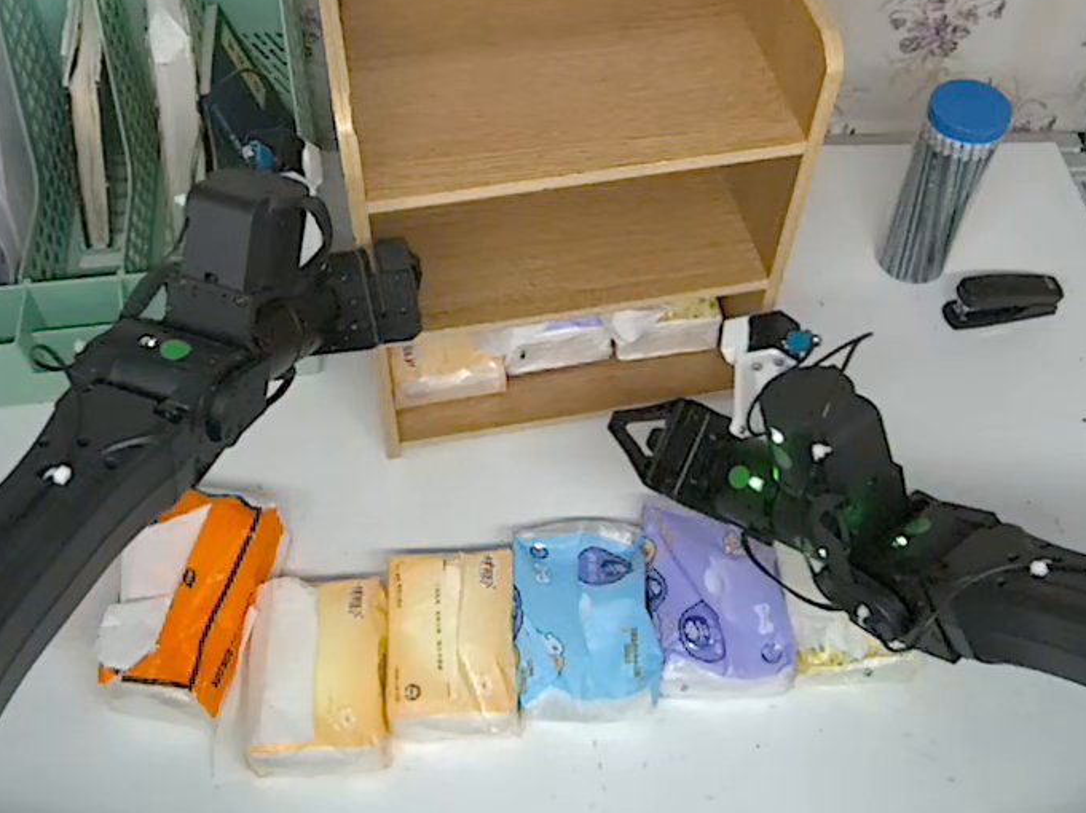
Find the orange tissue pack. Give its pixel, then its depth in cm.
(222, 563), 85.7 cm
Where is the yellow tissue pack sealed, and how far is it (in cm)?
(456, 611), 85.0 cm
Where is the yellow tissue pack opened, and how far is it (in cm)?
(321, 665), 82.6 cm
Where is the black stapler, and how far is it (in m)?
(984, 295), 1.062 m
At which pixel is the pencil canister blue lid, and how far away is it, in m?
(965, 120), 0.974 m
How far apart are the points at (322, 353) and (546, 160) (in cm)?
19.3
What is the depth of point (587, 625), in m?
0.854
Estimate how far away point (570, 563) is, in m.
0.904
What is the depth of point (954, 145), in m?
0.983
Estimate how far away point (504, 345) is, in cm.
99.1
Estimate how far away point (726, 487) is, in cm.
76.2
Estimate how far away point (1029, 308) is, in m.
1.083
